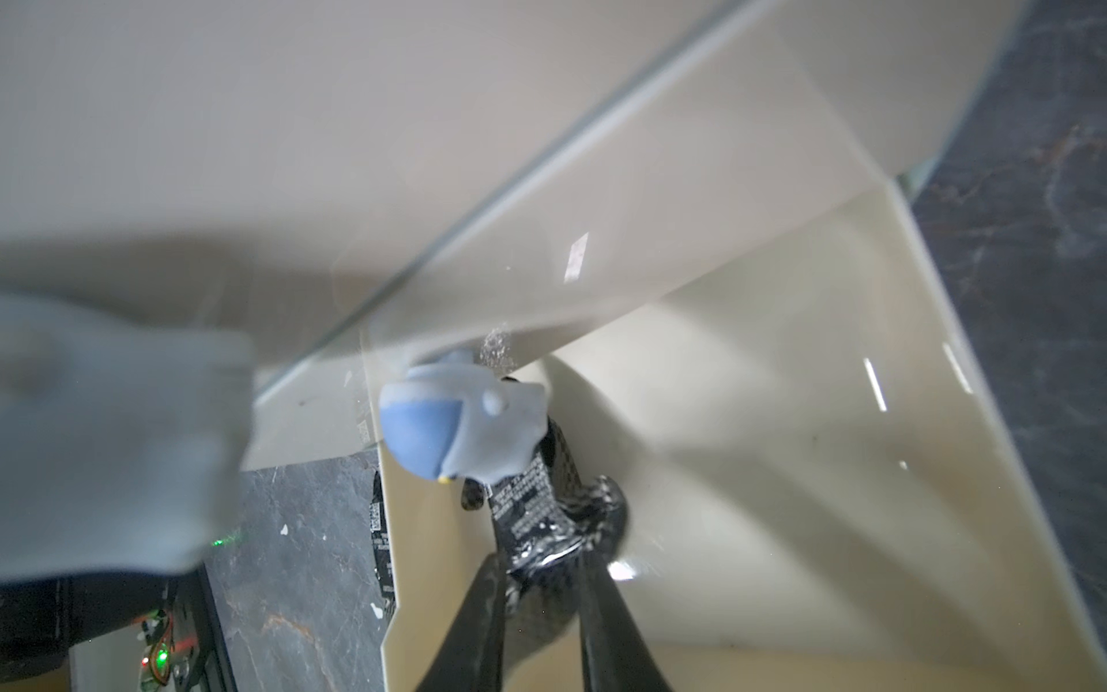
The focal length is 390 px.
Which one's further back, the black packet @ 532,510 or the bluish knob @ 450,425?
black packet
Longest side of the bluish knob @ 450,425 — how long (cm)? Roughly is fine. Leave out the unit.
3
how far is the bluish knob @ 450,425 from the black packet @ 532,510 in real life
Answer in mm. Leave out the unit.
84
